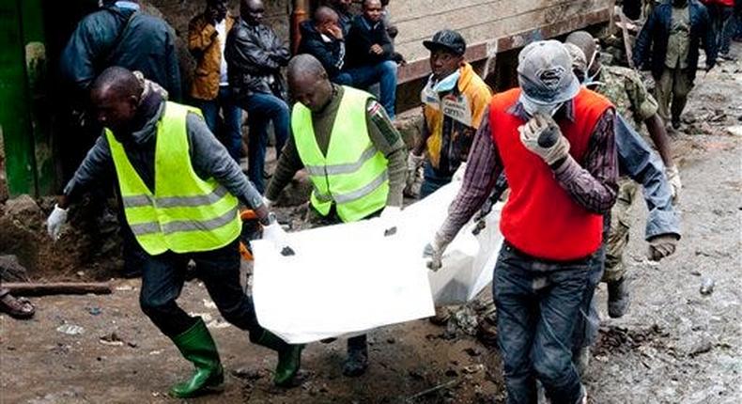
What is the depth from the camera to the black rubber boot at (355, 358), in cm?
498.0
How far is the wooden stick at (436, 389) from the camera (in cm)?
495.7
